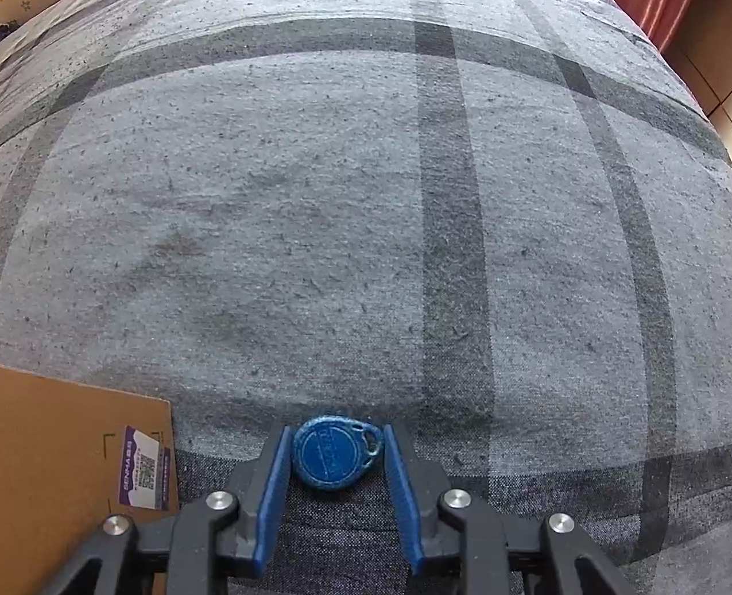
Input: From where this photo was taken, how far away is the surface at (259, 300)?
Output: 13.8 centimetres
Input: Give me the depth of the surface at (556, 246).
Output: 15.0 centimetres
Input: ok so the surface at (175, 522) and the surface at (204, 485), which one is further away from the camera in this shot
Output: the surface at (204, 485)
